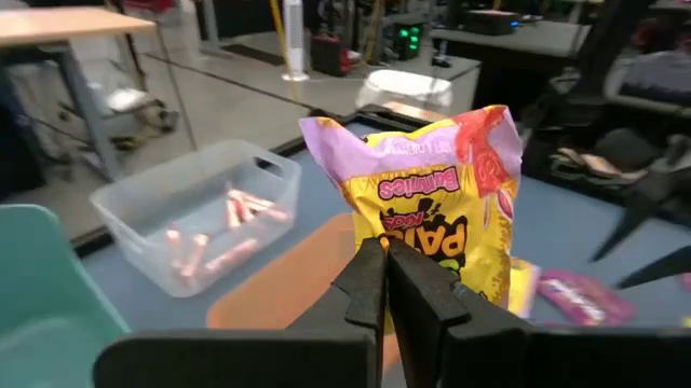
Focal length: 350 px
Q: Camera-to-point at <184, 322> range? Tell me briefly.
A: Maybe 0.34m.
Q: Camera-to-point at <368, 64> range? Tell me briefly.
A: Maybe 4.25m.
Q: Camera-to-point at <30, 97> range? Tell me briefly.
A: Maybe 2.22m.
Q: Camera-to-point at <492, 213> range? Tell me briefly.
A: Maybe 0.11m.
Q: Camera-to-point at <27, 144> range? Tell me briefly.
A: Maybe 1.96m.
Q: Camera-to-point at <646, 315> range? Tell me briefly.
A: Maybe 0.36m.
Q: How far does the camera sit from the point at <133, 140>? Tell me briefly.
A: Close to 2.52m.
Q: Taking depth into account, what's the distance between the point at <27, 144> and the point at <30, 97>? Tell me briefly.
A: Just about 0.49m.
